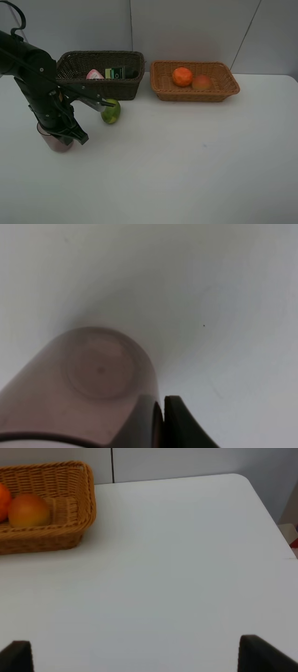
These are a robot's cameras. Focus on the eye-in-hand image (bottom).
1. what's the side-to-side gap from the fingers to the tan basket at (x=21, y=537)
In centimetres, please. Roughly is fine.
15 centimetres left
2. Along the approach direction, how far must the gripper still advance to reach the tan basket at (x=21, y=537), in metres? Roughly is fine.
0.37 metres
